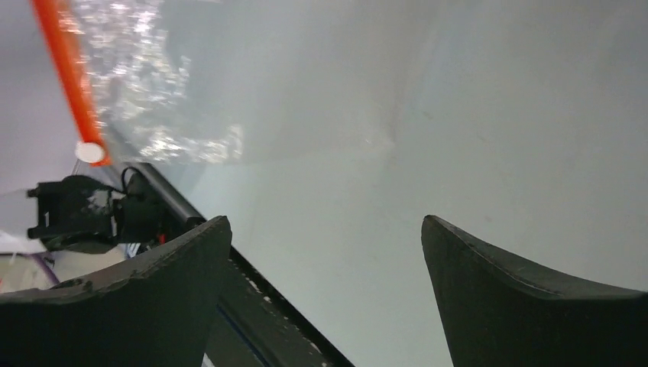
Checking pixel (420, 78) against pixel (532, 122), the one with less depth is pixel (532, 122).
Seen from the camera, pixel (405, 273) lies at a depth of 30 centimeters.
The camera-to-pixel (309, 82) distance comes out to 38 centimeters.
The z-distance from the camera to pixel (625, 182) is 23 centimeters.
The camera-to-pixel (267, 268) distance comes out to 39 centimeters.
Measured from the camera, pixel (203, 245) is 12 centimeters away.
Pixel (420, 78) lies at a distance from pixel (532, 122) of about 11 centimeters.
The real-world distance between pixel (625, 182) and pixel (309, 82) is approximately 30 centimeters.
